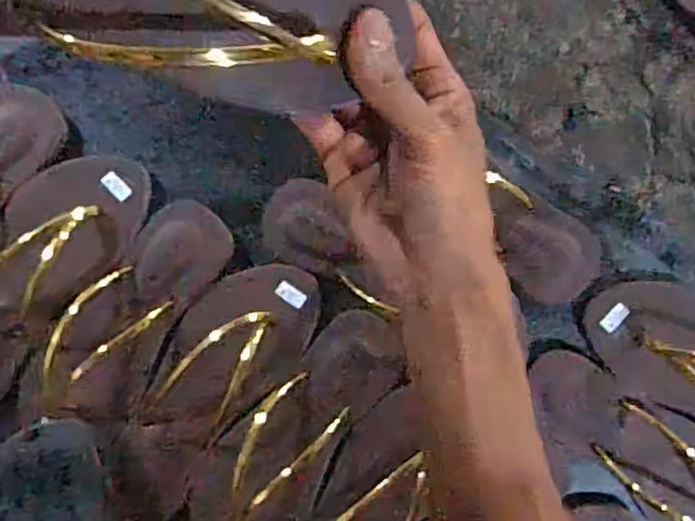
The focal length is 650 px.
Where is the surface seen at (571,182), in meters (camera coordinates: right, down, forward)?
(0.191, -0.066, 0.543)

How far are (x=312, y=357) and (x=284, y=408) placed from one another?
48 mm

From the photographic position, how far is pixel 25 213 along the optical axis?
546mm

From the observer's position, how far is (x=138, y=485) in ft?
1.781

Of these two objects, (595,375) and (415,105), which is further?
(595,375)

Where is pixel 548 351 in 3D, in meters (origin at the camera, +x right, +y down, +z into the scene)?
(0.168, 0.075, 0.536)

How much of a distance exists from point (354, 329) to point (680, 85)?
0.349 m

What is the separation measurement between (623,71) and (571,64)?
45mm

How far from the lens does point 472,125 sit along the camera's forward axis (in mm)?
321

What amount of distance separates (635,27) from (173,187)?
1.383ft

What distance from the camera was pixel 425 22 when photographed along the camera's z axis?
0.318m

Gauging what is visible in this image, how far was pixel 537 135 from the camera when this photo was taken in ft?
1.814

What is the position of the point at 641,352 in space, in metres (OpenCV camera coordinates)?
(0.239, 0.074, 0.519)

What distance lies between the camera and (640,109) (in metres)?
0.550

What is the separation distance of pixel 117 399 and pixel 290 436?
0.467ft

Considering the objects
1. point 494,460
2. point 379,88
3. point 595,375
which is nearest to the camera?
point 379,88

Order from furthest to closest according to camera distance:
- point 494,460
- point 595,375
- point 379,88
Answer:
point 595,375 → point 494,460 → point 379,88

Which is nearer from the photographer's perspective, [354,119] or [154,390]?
[354,119]

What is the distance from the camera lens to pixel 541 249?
0.535 metres

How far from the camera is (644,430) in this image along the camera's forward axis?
1.691 ft

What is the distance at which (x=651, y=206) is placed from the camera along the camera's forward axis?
54.8cm

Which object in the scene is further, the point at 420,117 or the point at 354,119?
the point at 354,119

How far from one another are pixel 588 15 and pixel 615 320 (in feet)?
0.874
